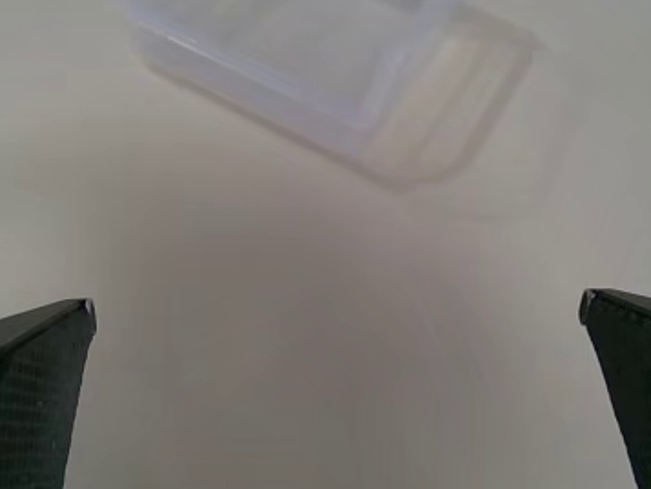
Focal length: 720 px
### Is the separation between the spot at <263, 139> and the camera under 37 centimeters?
yes

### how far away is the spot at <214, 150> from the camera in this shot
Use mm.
249

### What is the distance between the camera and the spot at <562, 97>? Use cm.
29.3

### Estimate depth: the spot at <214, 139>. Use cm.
25.2

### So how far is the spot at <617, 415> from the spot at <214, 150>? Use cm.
18.1

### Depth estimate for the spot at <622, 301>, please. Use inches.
3.8

